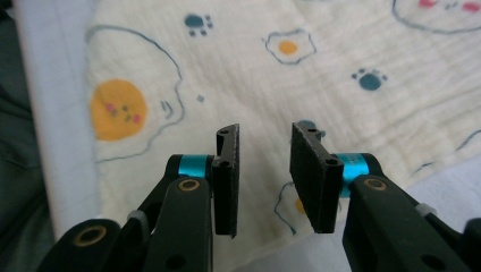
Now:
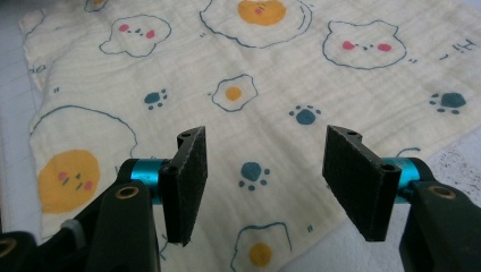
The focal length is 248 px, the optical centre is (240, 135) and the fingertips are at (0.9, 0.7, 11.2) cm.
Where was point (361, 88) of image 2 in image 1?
[436, 56]
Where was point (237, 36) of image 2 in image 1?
out of view
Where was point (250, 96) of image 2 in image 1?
[307, 52]
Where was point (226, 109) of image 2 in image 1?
[280, 60]
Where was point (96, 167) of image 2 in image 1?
[142, 101]
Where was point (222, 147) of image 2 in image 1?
[278, 98]
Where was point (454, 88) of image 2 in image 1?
out of view
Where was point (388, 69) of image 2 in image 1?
[473, 35]
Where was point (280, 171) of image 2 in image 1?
[337, 136]
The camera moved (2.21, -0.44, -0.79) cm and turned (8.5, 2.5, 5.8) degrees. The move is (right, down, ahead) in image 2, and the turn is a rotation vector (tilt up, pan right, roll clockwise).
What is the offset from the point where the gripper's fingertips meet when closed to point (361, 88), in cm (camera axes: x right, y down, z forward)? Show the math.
In image 1: (436, 56)
Lens distortion: small
Corrected for the turn = (436, 56) rotated by (-8.5, -2.5, -5.8) degrees = (405, 79)
Disparity in x = 405 - 361 = 44 px
Pixels from centre = 405 - 240 = 165 px
Depth = (focal length × move right - pixels from centre × move ahead) / disparity = (248 × 2.21 - 165 × (-0.79)) / 44 = (548.08 - (-130.35)) / 44 = 678.43 / 44 = 15.4 cm
Right of the camera = (x - centre x) × depth / focal length = (361 - 240) × 15.4 / 248 = 7.5 cm
Down from the camera = (y - centre y) × depth / focal length = (88 - 135) × 15.4 / 248 = -2.9 cm
From the fingertips = (right, down, depth) - fingertips = (7.5, -2.9, 15.4) - (0.9, 0.7, 11.2) = (6.6, -3.6, 4.2) cm
Between the fingers? no
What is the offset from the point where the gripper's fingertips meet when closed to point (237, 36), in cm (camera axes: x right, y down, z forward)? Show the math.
In image 1: out of view, so can't triangulate
Estimated depth ≈ 18.5 cm
Right of the camera = (x - centre x) × depth / focal length = (237 - 240) × 18.5 / 248 = -0.2 cm
Down from the camera = (y - centre y) × depth / focal length = (36 - 135) × 18.5 / 248 = -7.4 cm
From the fingertips = (right, down, depth) - fingertips = (-0.2, -7.4, 18.5) - (0.9, 0.7, 11.2) = (-1.1, -8.1, 7.3) cm
Between the fingers? no
